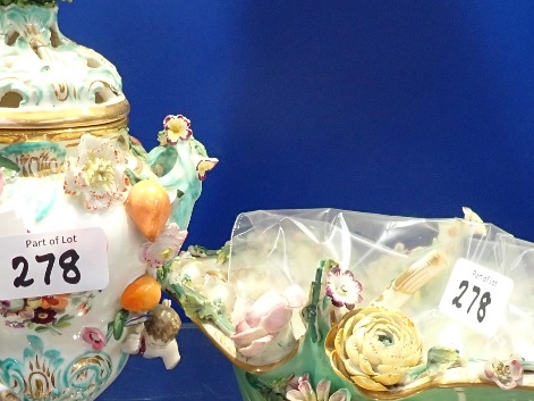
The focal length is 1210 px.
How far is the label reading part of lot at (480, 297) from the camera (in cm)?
53.5
